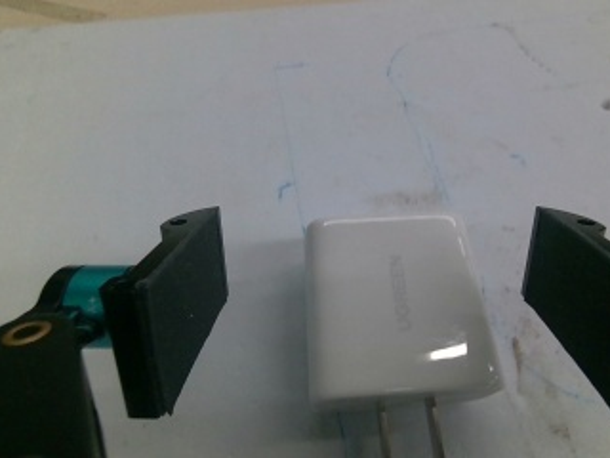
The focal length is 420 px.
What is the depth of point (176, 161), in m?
0.161
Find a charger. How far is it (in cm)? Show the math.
Position in the image: (399, 334)
Edges: (307, 339), (488, 333)
Size in the image = √((488 - 307)² + (339 - 333)²) = 181 px
Real size ≈ 4.8 cm
Depth = focal length × real size / size in the image = 420 × 4.8 / 181 = 11.1 cm
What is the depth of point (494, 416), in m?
0.118
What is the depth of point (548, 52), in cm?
20.4
